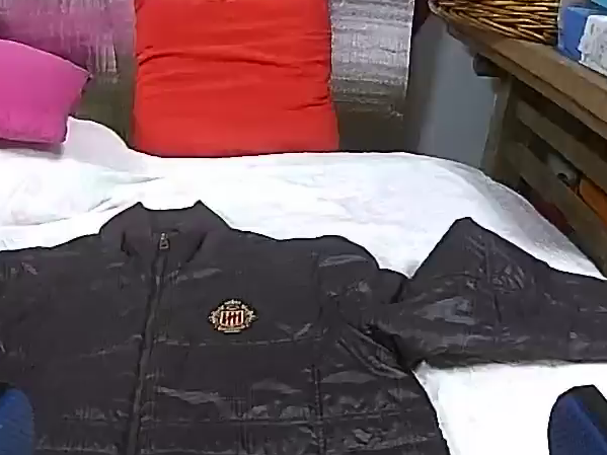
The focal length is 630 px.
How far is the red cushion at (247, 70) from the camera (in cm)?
122.1
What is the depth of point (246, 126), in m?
1.122
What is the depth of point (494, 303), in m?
0.587
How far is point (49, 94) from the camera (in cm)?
93.0
